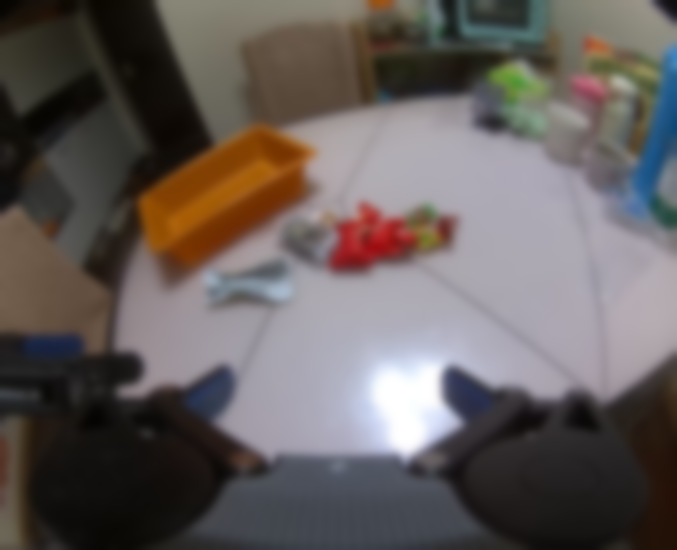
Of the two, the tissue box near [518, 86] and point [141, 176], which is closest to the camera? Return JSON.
{"answer": "tissue box near [518, 86]"}

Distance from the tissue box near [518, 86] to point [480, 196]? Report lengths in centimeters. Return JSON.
{"answer_cm": 37.0}

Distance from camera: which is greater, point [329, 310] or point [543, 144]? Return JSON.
{"answer": "point [543, 144]"}

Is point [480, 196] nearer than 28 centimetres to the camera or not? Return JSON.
{"answer": false}

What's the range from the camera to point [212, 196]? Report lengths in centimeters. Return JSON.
{"answer_cm": 53.4}

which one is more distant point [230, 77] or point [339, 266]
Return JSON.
{"answer": "point [230, 77]"}

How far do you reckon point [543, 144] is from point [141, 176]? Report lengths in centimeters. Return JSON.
{"answer_cm": 300.7}

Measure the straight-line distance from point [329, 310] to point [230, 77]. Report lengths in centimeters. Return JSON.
{"answer_cm": 139.4}

